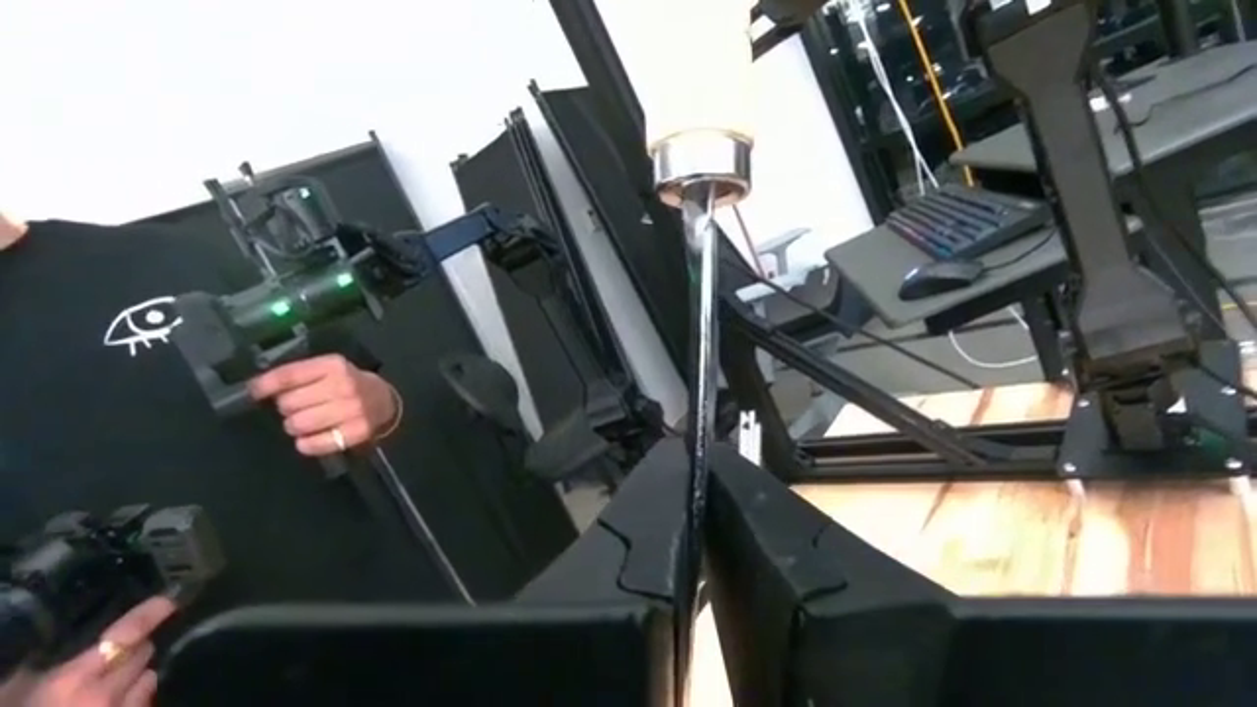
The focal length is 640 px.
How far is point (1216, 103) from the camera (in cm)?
89.3
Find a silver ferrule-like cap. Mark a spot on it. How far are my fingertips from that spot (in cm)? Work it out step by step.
Where the fingertips would meet: at (702, 464), depth ≈ 10.9 cm
Silver ferrule-like cap: at (700, 156), depth ≈ 10.1 cm
Ahead = object depth − fingertip depth = 10.1 − 10.9 = -0.8 cm
Right of the fingertips ≈ -0.1 cm
Down from the fingertips ≈ -5.0 cm
Straight-line distance = √(ahead² + right² + down²) = √((-0.8)² + (-0.1)² + (-5.0)²) = 5.1 cm
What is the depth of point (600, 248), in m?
3.142
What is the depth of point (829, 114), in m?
3.296
